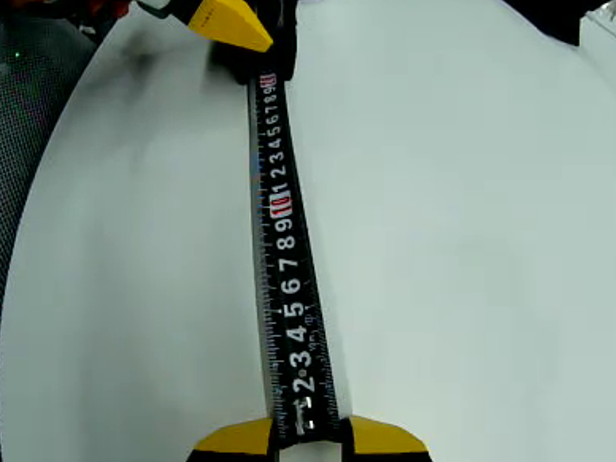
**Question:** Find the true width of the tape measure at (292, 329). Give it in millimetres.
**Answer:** 23

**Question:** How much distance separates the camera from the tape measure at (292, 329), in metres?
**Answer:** 0.122

